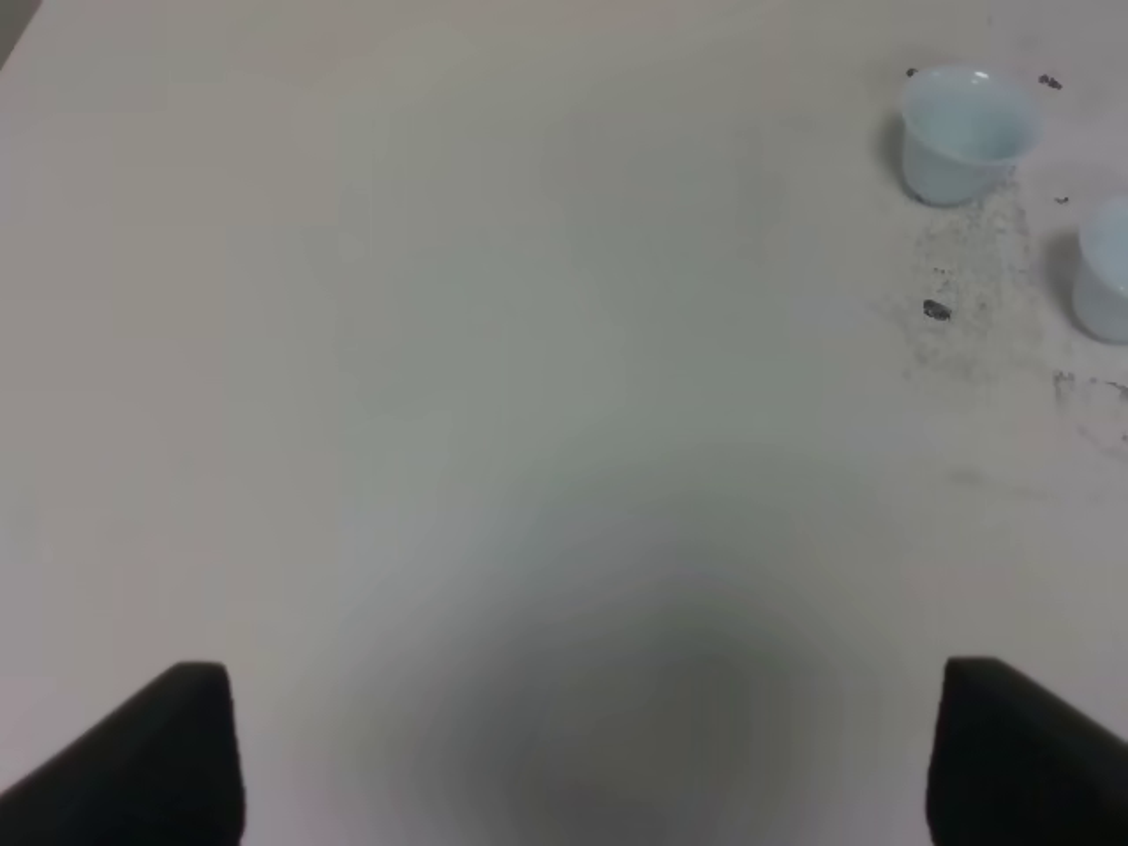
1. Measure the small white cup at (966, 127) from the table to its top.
Approximately 1.7 inches
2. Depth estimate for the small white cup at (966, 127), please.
Approximately 18.1 inches
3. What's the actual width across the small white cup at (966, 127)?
Approximately 2.0 inches
